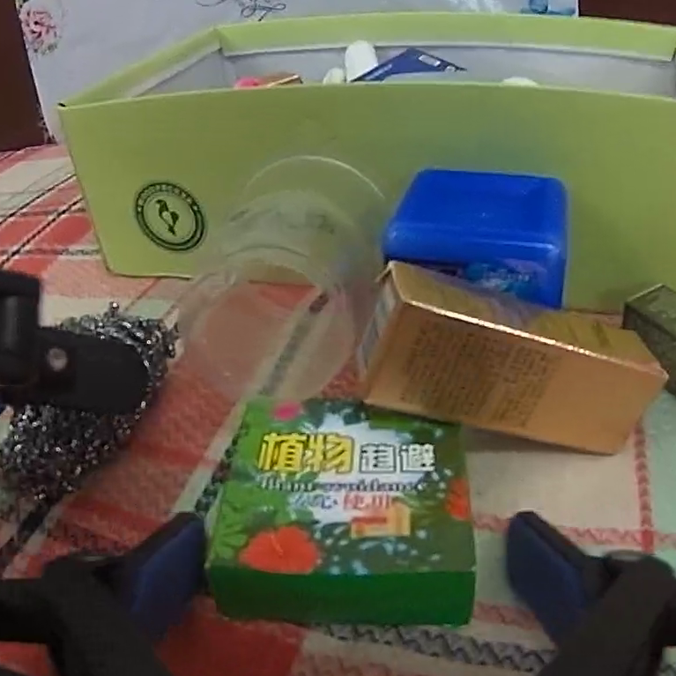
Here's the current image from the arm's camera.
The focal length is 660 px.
1. To approach the light-green cardboard box at column 648, row 133, should a gripper at the image's centre head left or right in the picture?
Right.
2. If a crop mistakenly cut the part of the light-green cardboard box at column 648, row 133 out of the photo, which half was removed, right or left?
Right.
